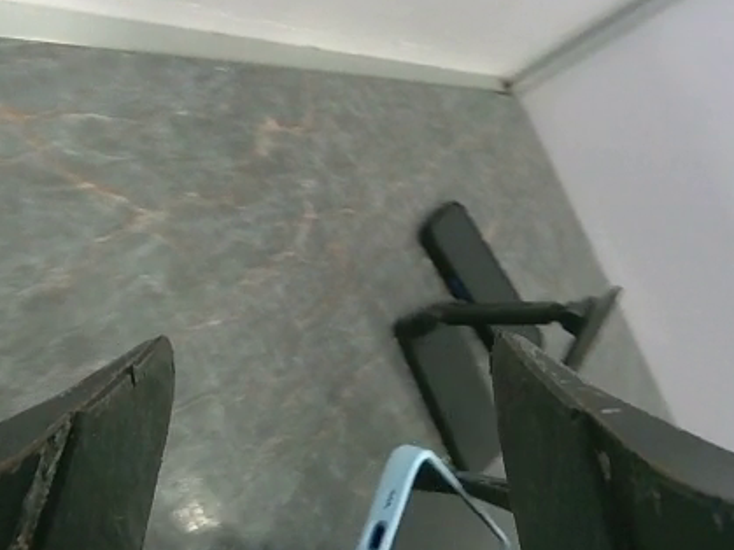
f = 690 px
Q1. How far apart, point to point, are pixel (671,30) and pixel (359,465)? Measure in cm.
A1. It's about 65.2 cm.

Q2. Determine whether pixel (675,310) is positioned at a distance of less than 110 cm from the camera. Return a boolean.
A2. true

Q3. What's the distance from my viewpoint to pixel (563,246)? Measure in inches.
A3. Around 29.7 in.

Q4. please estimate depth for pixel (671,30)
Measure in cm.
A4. That's 78.1 cm.

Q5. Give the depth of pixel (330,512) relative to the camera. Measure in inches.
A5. It's 14.0 in away.

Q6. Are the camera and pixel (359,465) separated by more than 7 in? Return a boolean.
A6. true

